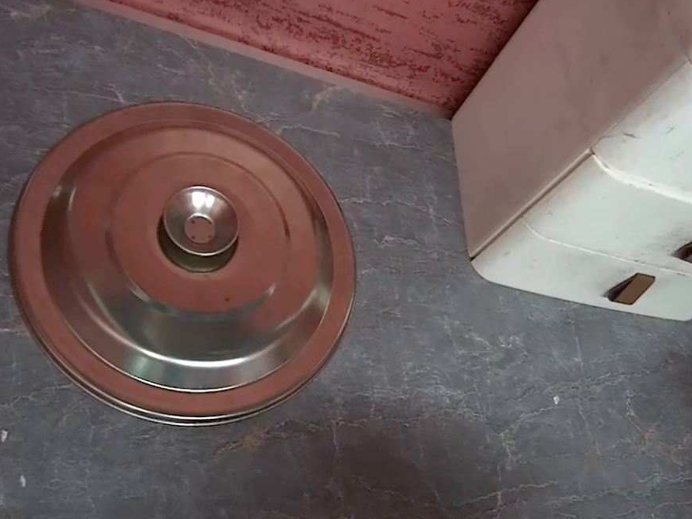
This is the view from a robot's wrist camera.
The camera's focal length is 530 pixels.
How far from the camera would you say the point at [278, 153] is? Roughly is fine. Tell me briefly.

Looks like 48 cm.

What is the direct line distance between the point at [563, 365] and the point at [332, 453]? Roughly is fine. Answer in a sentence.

I'd say 24 cm.

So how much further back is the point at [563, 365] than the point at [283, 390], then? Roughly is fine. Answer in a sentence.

It's 11 cm deeper.

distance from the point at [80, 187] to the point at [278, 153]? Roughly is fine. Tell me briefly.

17 cm or so.

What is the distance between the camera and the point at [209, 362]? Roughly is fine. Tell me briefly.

Around 37 cm.

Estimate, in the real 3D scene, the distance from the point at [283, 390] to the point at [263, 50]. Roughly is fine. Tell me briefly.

Approximately 33 cm.

